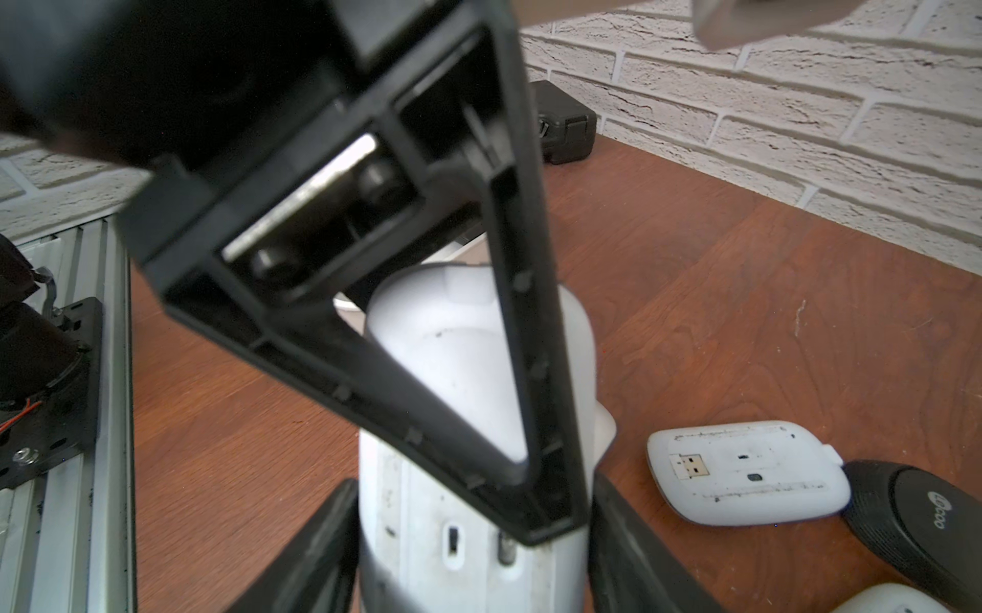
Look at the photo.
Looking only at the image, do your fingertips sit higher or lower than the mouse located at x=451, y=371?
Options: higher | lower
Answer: lower
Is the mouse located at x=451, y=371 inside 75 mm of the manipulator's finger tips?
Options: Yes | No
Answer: Yes
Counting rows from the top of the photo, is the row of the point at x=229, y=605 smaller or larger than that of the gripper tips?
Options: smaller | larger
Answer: larger
